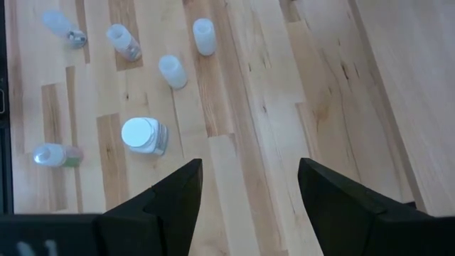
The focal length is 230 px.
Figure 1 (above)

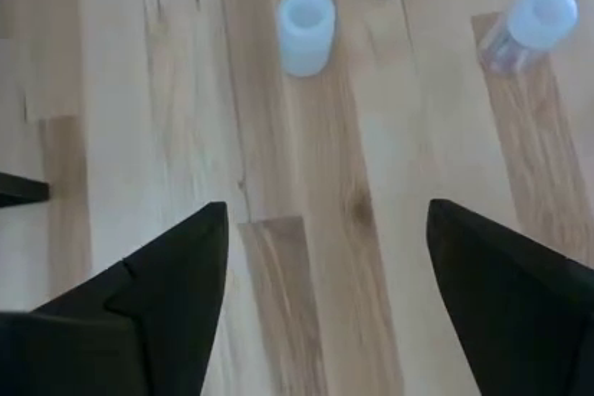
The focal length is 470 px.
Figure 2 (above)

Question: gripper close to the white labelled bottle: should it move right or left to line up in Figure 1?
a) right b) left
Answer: b

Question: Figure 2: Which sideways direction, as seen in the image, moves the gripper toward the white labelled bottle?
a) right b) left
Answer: a

